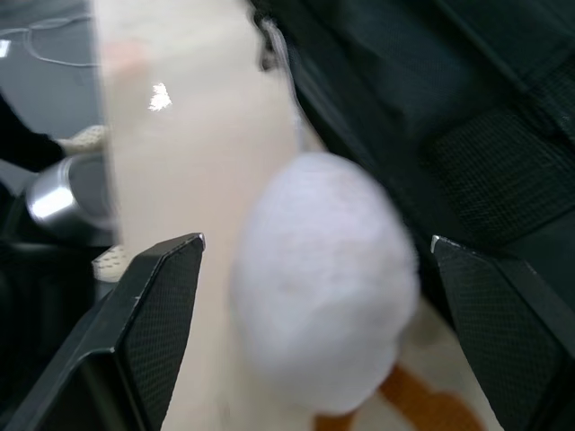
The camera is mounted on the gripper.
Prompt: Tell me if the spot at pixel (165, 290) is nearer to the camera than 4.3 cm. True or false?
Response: false

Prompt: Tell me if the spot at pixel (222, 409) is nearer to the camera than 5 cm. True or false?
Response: false

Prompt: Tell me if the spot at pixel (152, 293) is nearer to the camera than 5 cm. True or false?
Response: false

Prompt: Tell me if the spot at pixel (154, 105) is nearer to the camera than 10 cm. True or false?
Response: false

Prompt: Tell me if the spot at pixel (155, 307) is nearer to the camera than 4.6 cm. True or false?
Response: false

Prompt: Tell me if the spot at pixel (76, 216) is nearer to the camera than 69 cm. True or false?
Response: true

